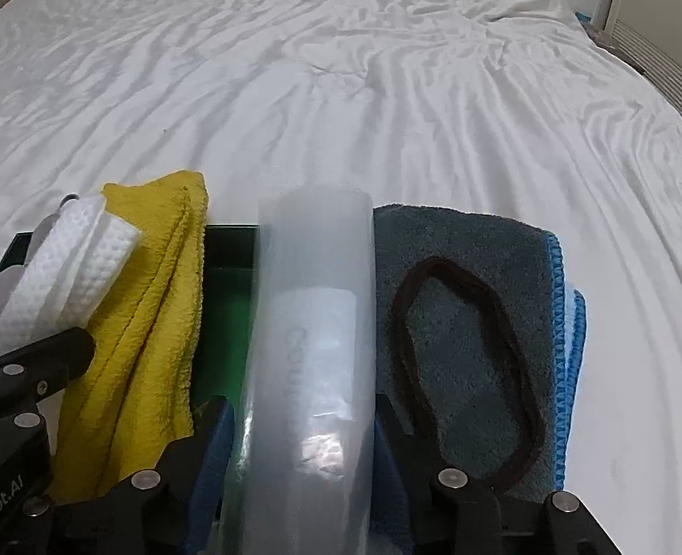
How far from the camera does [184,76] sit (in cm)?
30.1

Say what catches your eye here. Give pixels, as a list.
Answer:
- clear plastic sleeve (310,353)
- dark elastic band (469,353)

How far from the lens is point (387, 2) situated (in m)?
0.491

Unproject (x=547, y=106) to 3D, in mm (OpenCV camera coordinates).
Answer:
(188, -154, 297)

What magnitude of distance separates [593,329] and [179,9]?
653 millimetres

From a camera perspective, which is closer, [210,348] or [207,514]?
[207,514]

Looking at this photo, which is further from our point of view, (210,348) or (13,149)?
(13,149)

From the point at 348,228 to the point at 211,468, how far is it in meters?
0.087

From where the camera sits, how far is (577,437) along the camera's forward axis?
0.132 meters

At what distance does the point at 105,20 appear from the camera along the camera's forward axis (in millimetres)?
484

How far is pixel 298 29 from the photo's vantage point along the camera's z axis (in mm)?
381

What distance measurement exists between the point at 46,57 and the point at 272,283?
595 millimetres

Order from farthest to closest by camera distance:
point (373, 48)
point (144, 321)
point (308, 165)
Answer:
1. point (373, 48)
2. point (308, 165)
3. point (144, 321)

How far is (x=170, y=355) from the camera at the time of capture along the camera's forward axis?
0.130 m

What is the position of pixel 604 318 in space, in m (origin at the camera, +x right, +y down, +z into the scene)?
(0.134, 0.018, 0.167)

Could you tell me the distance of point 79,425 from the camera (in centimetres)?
10.4

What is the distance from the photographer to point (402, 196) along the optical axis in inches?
8.21

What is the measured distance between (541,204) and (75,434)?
0.253 m
